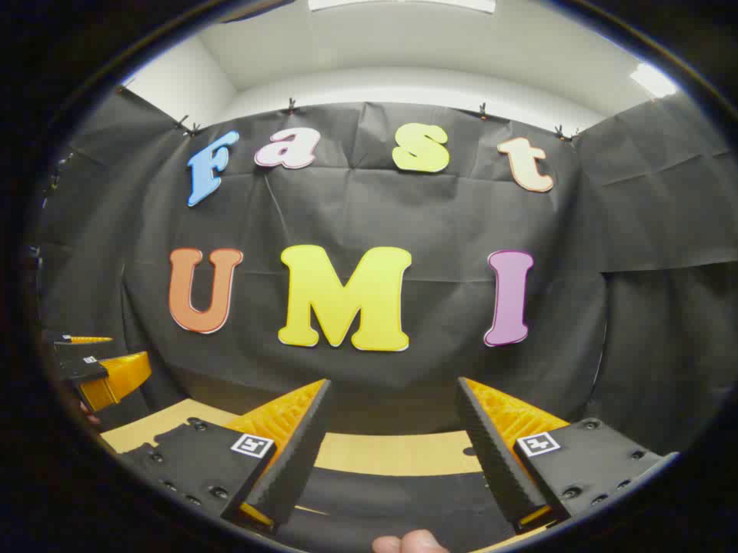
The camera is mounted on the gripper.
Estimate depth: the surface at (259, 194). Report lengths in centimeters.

69.5 centimeters

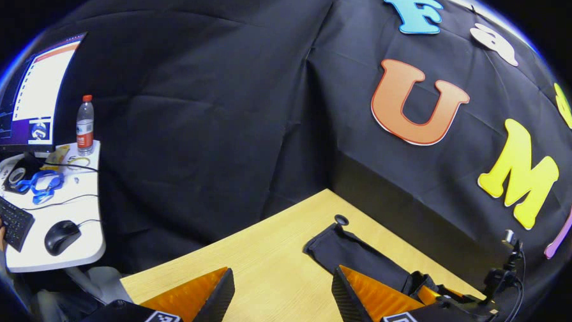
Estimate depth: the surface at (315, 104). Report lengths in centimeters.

75.6 centimeters

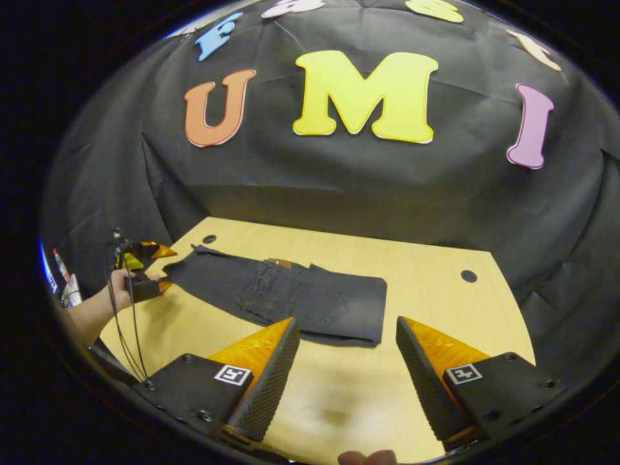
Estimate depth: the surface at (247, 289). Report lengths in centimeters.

44.1 centimeters

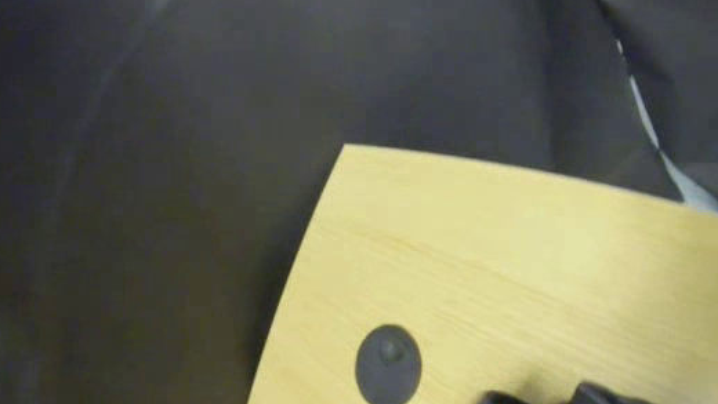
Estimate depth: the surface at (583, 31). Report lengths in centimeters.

44.9 centimeters

